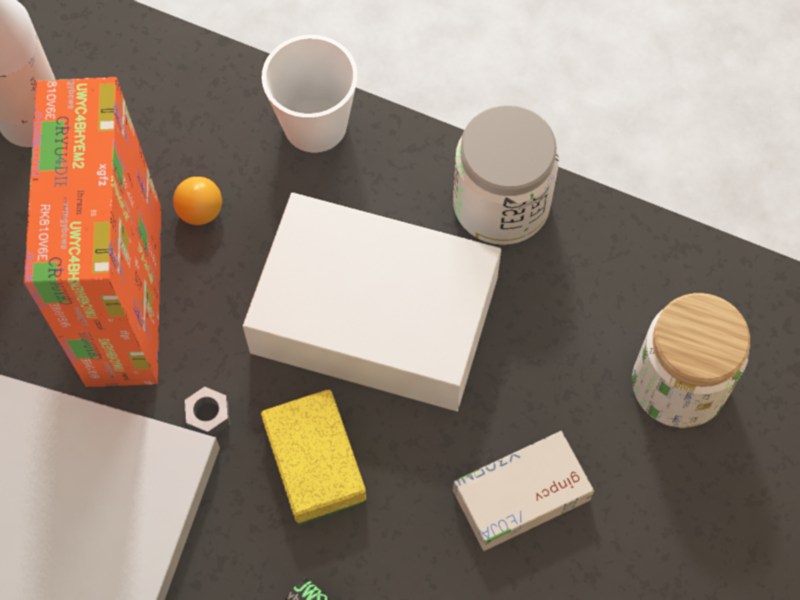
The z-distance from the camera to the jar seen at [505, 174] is 1152 millimeters.
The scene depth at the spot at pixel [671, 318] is 1099 millimeters.
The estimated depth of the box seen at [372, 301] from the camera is 1155 millimeters.
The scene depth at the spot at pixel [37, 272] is 1002 millimeters.
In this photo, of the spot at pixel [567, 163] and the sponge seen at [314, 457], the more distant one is the spot at pixel [567, 163].
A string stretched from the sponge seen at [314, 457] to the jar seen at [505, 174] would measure 262 millimeters.
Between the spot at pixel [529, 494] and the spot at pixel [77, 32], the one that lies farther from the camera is the spot at pixel [77, 32].
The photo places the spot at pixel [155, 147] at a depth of 1277 millimeters.
